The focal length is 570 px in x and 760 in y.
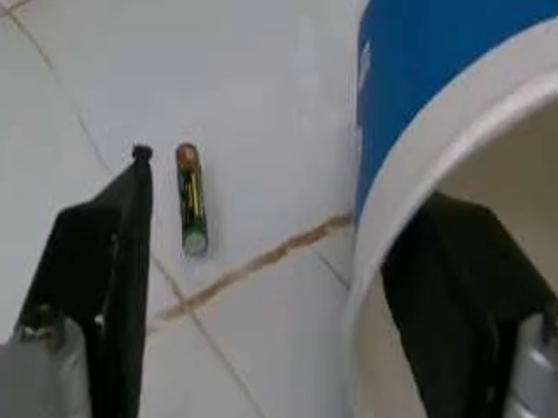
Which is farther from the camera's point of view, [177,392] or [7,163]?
[7,163]

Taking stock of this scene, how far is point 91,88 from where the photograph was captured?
0.994ft

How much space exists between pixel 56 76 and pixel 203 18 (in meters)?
0.096

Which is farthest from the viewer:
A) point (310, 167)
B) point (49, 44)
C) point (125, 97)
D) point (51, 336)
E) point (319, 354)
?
point (49, 44)

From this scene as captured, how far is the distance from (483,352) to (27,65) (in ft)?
1.079

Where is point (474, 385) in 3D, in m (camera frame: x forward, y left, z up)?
(0.094, -0.031, -0.021)

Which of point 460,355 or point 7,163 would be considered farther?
point 7,163

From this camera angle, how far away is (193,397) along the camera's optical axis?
18.1 cm

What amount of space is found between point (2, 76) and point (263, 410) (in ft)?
0.894

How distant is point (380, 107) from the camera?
0.136m

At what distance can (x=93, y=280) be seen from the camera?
0.096 meters

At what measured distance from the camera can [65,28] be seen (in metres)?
0.354

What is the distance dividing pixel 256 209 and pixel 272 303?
35mm

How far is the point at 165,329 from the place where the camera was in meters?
0.199

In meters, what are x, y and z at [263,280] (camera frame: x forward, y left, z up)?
(0.199, 0.006, -0.019)

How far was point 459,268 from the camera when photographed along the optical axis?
10.2cm

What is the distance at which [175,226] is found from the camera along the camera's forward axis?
0.225 meters

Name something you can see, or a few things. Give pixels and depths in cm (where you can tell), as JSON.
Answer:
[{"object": "small battery", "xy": [191, 198], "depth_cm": 21.5}, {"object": "blue paper cup", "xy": [520, 175]}]
